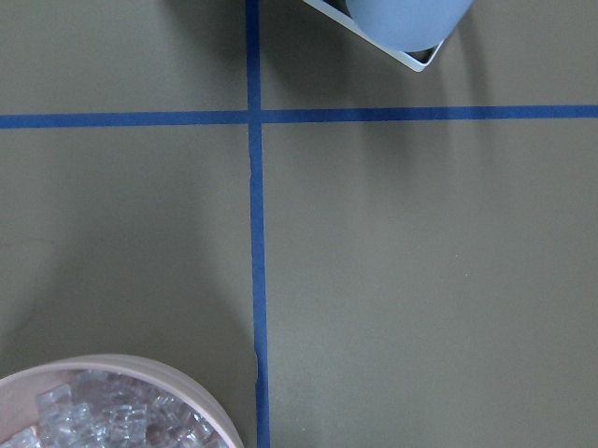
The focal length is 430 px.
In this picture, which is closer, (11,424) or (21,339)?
(11,424)

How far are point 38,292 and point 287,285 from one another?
7.53 inches

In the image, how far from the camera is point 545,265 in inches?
13.74

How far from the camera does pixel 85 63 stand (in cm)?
32.7

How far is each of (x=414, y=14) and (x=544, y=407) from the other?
321mm

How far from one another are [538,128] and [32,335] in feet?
1.409

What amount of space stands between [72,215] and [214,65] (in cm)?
15.8

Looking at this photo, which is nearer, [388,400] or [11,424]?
[11,424]

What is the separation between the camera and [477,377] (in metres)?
0.350

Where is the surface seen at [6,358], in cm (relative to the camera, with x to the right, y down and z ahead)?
(-22.8, 10.6, 33.3)

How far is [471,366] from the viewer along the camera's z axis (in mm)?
349

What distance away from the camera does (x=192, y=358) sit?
0.339 m

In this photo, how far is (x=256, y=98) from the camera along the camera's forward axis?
0.334 metres

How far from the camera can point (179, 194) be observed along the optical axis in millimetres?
334

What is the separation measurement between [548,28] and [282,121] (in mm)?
224

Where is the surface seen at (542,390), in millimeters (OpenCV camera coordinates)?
(198, 138, 353)

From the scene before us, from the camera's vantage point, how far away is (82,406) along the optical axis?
298mm

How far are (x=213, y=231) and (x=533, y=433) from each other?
0.310 meters

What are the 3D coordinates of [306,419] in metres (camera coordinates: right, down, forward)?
(0.005, 0.157, 0.345)

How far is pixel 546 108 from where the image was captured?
1.128 ft
